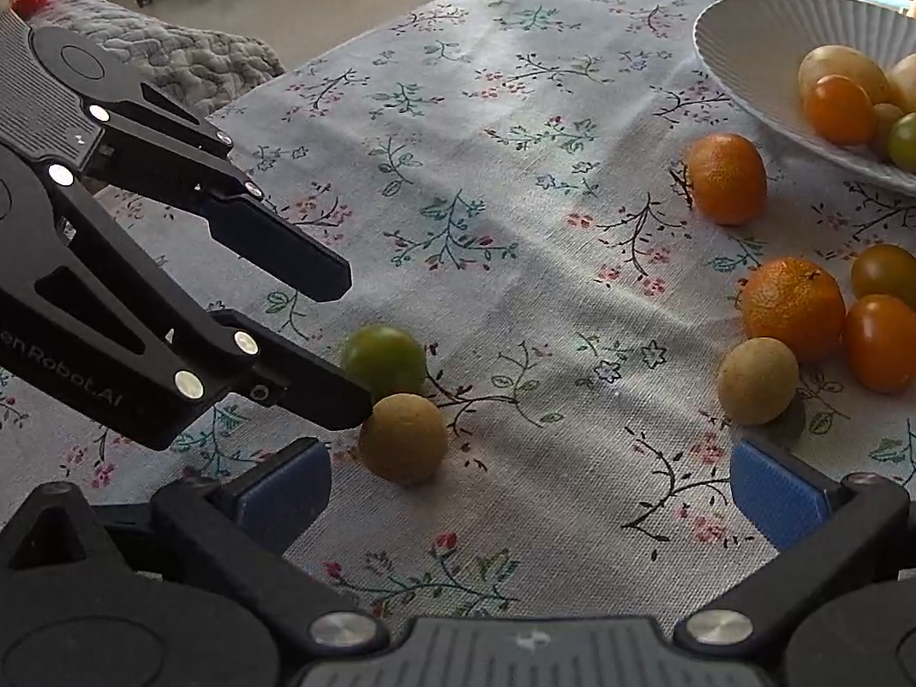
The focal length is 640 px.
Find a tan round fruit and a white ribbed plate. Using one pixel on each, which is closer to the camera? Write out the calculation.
Tan round fruit: at (757, 379), depth ≈ 18.5 cm
White ribbed plate: at (757, 39), depth ≈ 32.4 cm
Comparison: 18.5 < 32.4
Closer to the camera: tan round fruit
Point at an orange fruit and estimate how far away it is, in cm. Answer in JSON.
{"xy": [790, 298], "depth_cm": 19.6}
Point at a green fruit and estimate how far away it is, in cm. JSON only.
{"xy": [380, 356], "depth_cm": 19.1}
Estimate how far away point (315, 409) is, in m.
0.165
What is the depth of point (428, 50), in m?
0.371
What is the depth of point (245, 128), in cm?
31.5
